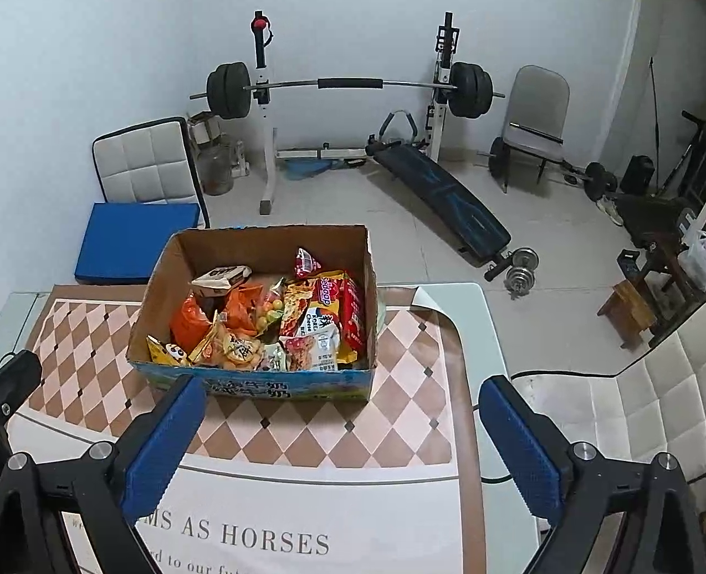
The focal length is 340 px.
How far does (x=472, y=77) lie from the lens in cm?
141.9

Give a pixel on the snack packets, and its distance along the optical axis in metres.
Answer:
(295, 308), 0.519 metres

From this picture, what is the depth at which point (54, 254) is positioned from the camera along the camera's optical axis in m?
0.766

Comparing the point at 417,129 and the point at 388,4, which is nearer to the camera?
the point at 388,4

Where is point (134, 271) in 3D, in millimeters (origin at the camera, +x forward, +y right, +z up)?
(921, -687, 45)

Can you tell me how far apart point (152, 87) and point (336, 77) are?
1.059 metres

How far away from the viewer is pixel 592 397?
74.2 cm

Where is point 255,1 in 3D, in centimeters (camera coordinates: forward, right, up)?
(134.4, -52.7, 158.2)

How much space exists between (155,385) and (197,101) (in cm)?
185.6

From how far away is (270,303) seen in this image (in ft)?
1.691

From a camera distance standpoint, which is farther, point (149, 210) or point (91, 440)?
point (149, 210)

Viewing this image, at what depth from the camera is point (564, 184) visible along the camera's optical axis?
87.12 inches

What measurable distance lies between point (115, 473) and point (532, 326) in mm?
1620

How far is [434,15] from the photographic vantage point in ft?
4.776

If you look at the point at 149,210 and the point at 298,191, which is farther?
the point at 298,191

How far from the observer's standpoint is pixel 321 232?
54.3 centimetres

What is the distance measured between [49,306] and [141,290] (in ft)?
0.912

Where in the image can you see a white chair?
[665,403]

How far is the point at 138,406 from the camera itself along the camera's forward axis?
1.456 ft
